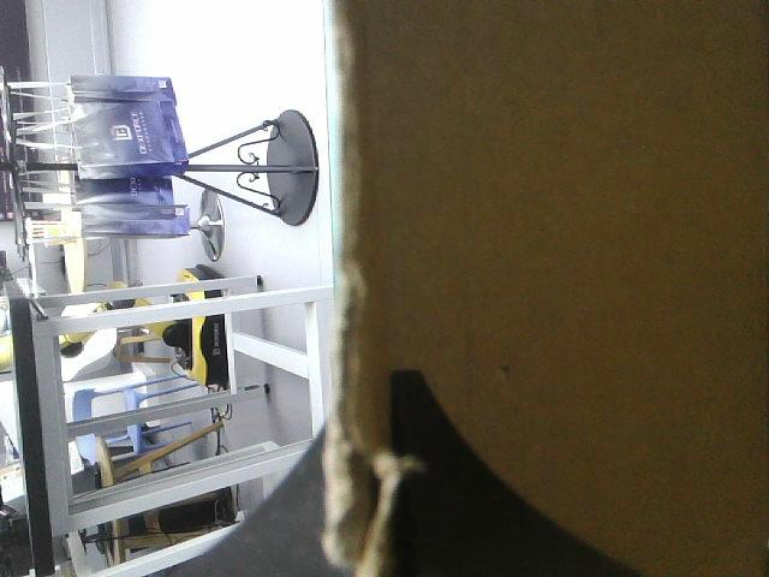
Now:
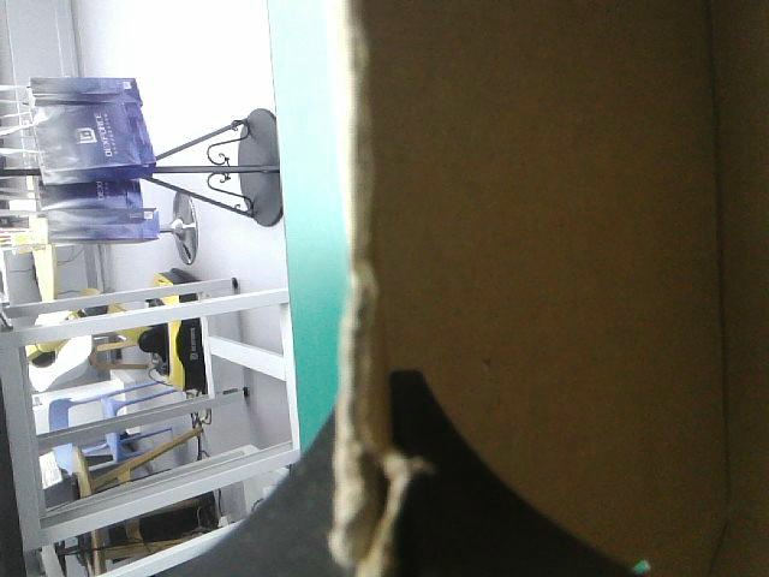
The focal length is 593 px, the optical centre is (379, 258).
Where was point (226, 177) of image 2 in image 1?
[255, 176]
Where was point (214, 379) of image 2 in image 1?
[236, 375]
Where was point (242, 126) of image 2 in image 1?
[272, 127]
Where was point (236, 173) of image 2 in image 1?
[264, 173]
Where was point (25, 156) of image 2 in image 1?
[62, 151]
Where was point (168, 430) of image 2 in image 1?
[188, 424]
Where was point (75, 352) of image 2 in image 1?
[101, 344]
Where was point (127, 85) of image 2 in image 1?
[163, 84]
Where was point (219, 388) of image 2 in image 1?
[240, 384]
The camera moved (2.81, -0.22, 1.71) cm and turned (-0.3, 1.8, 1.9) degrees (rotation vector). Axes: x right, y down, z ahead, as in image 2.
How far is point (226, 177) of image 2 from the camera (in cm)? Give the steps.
Same point in image 1: (255, 176)
Lens distortion: small
Corrected for the turn = (255, 176) rotated by (0.3, -1.8, -1.9) degrees = (233, 177)
Disparity in x = 233 - 226 = 7 px, too small to triangulate
Depth ≈ 358.1 cm
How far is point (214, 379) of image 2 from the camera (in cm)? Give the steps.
Same point in image 1: (236, 375)
Lens distortion: small
Corrected for the turn = (236, 375) rotated by (0.3, -1.8, -1.9) degrees = (220, 378)
Disparity in x = 220 - 214 = 6 px, too small to triangulate
Depth ≈ 365.2 cm
